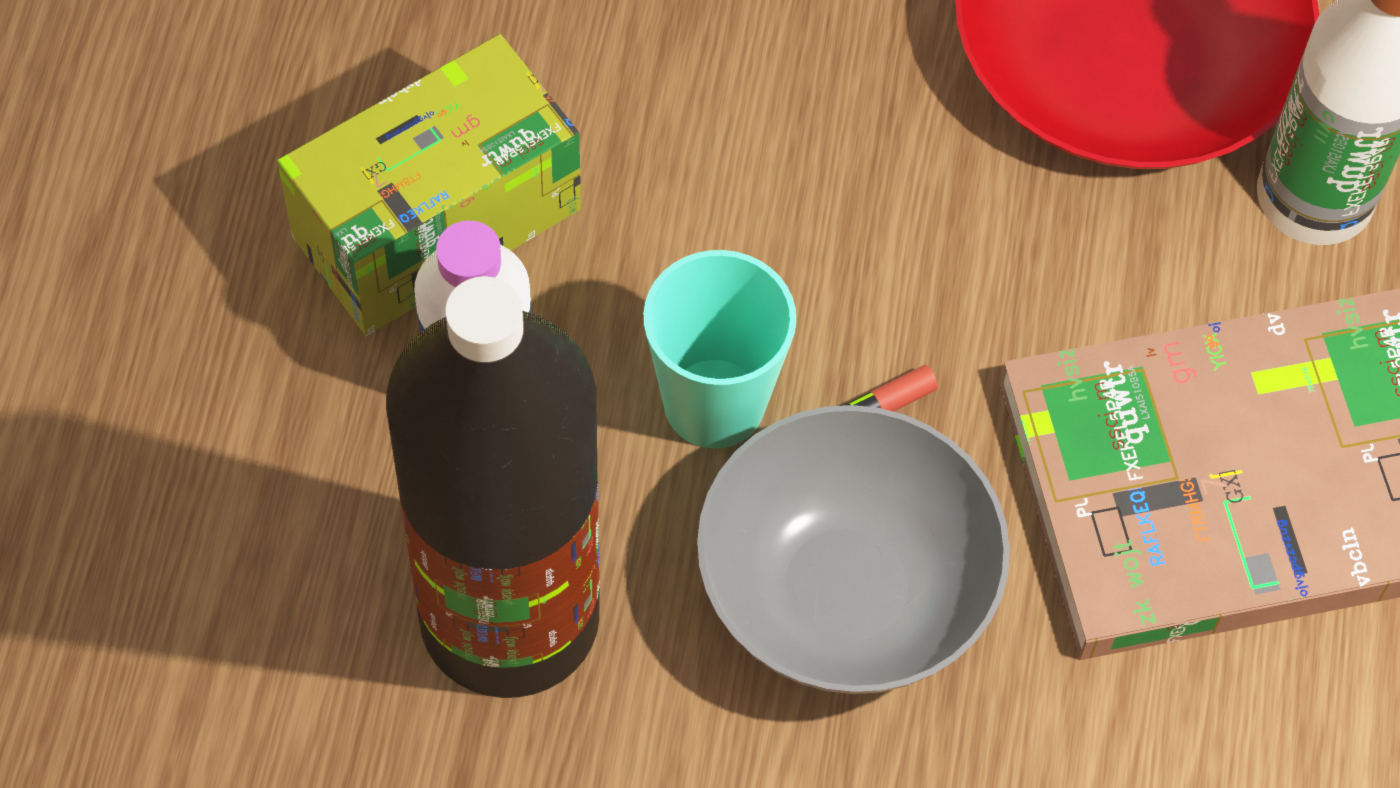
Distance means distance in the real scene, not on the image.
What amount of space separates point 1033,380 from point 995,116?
171mm

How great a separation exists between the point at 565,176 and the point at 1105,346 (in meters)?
0.286

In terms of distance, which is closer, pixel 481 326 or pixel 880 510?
pixel 481 326

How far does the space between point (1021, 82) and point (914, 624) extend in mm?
316

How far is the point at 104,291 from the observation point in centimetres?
153.9

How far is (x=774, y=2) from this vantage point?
1.629 m

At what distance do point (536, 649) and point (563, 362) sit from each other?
0.680ft

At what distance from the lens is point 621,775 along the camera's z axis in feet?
4.687

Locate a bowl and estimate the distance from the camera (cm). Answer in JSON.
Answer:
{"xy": [853, 549], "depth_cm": 148.0}

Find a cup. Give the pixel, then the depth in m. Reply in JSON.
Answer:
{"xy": [718, 339], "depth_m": 1.510}

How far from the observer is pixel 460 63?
59.62 inches

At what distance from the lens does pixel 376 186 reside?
1.481m

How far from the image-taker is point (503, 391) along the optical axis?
1.209 metres

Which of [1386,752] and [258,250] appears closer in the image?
[1386,752]

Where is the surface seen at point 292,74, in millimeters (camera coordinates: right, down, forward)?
(-217, -170, 1600)

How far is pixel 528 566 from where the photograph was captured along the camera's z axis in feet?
4.296

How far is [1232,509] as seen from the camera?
1.473m

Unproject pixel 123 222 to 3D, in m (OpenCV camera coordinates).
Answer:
(-0.298, -0.089, 1.557)

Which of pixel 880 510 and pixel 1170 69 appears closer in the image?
pixel 880 510
